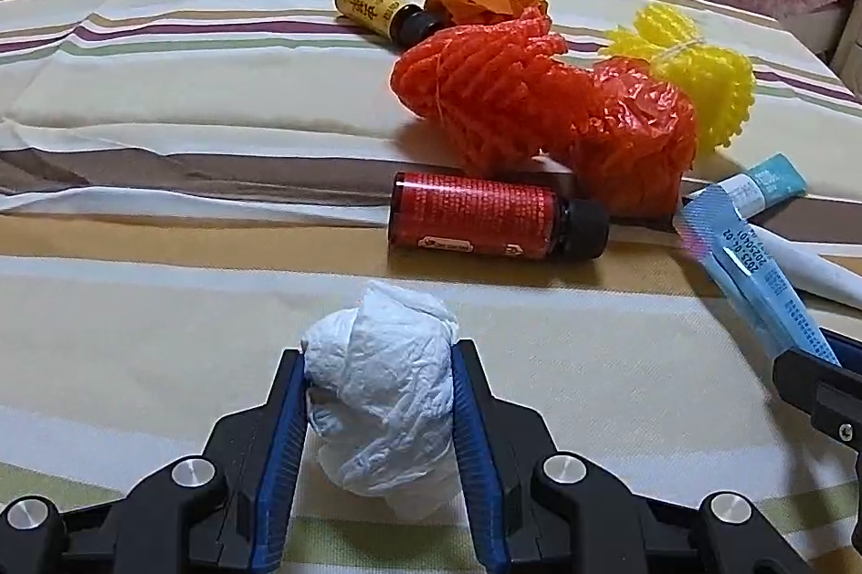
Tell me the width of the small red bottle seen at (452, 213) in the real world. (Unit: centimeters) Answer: I'd say 2.3 centimeters.
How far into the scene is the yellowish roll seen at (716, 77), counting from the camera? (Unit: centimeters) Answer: Maybe 20.0 centimeters.
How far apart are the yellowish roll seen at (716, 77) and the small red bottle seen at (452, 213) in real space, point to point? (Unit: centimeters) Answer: I get 13.8 centimeters.
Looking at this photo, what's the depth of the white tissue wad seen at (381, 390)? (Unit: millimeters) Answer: Its depth is about 107 millimeters.
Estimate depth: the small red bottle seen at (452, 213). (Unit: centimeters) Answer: Roughly 17.0 centimeters.
